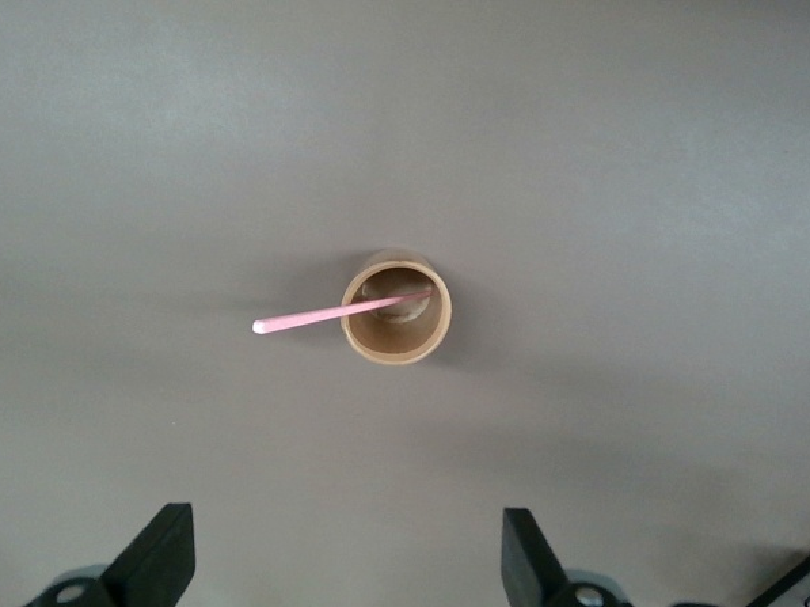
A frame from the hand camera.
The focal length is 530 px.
[INFO] remaining TCP advance to the tan cup seen at (400, 333): 314mm
[INFO] remaining TCP advance to the pink chopstick seen at (273, 325): 161mm
[INFO] gripper lateral delta to the tan cup seen at (400, 333): right: 26mm
[INFO] left or right from the gripper to the pink chopstick seen at (273, 325): left
[INFO] wrist cam up-down from the gripper's centerline to the tan cup seen at (400, 333): up: 19mm
